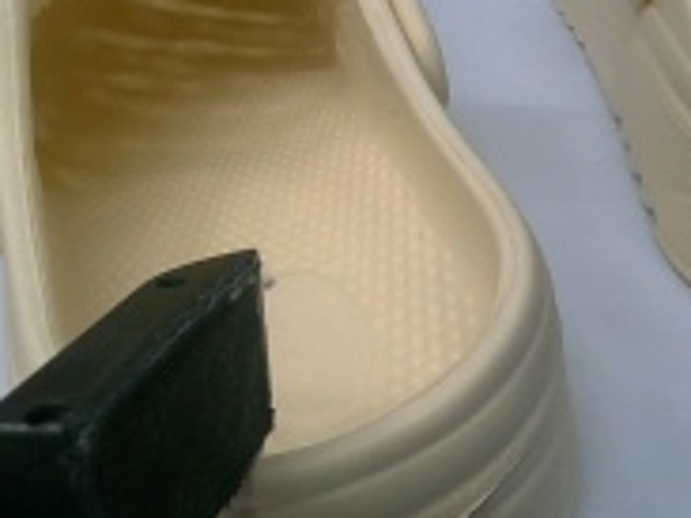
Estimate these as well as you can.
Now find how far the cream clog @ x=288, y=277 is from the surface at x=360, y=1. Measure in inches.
Roughly 2.3 inches in a straight line.
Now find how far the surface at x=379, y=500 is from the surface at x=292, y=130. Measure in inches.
Roughly 4.9 inches in a straight line.
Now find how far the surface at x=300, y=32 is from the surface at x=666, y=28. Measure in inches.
Roughly 4.7 inches in a straight line.
